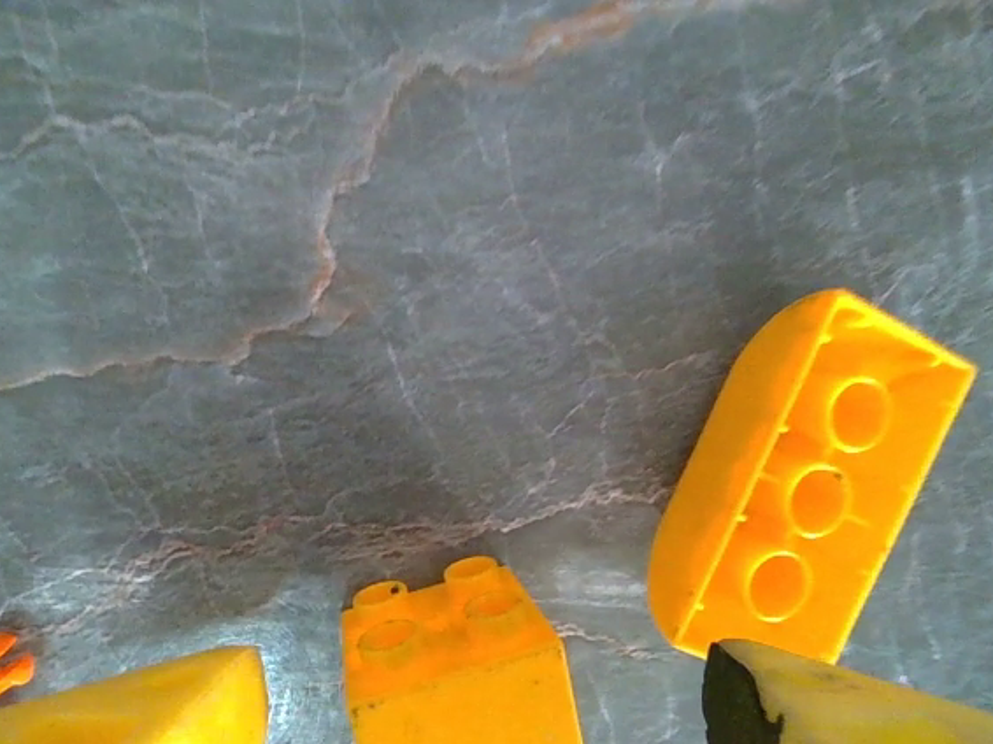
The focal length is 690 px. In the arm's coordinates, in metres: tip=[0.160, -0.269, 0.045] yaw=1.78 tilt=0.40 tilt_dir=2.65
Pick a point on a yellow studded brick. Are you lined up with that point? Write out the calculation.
Yellow studded brick: pixel (462, 702)
Going straight down, the gripper lands at: (473, 667)
Offset right in the image: about -0.001 m
Offset up in the image: about -0.005 m
Image right, in the arm's axes = (cos(yaw), sin(yaw)) = (cos(1.78), sin(1.78)) = (-0.208, 0.978)
Image up, in the arm's axes = (-sin(yaw), cos(yaw)) = (-0.978, -0.208)
Move = offset right * image right + offset up * image up = -0.001 * (-0.208, 0.978) + (-0.005) * (-0.978, -0.208) = (0.005, 0.000) m
Goal = tip + move = (0.160, -0.269) + (0.005, 0.000) = (0.165, -0.269) m
Distance to move = sqrt(0.005^2 + 0.000^2) = 0.005 m
Lined up (within 0.02 m)? 0.005 < 0.02, so yes
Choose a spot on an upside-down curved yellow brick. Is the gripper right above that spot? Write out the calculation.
Upside-down curved yellow brick: pixel (804, 483)
Going straight down, the gripper lands at: (473, 667)
Offset right in the image: about 0.062 m
Offset up in the image: about 0.019 m
Image right, in the arm's axes = (cos(yaw), sin(yaw)) = (cos(1.78), sin(1.78)) = (-0.208, 0.978)
Image up, in the arm's axes = (-sin(yaw), cos(yaw)) = (-0.978, -0.208)
Move = offset right * image right + offset up * image up = 0.062 * (-0.208, 0.978) + 0.019 * (-0.978, -0.208) = (-0.031, 0.057) m
Goal = tip + move = (0.160, -0.269) + (-0.031, 0.057) = (0.129, -0.212) m
Distance to move = sqrt((-0.031)^2 + 0.057^2) = 0.065 m
Lined up (within 0.02 m)? 0.065 >= 0.02, so no
